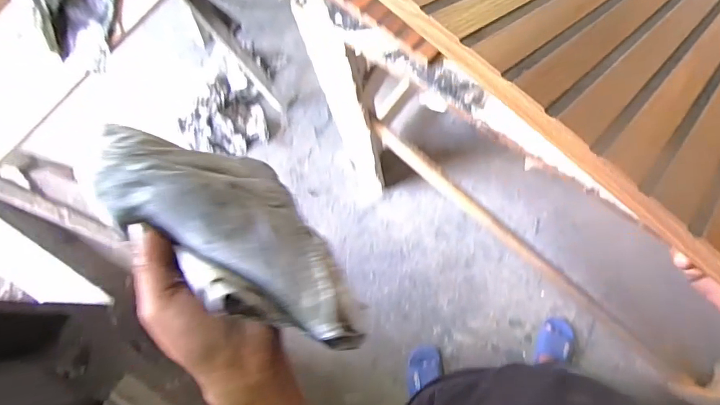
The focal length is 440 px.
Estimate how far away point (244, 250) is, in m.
0.245
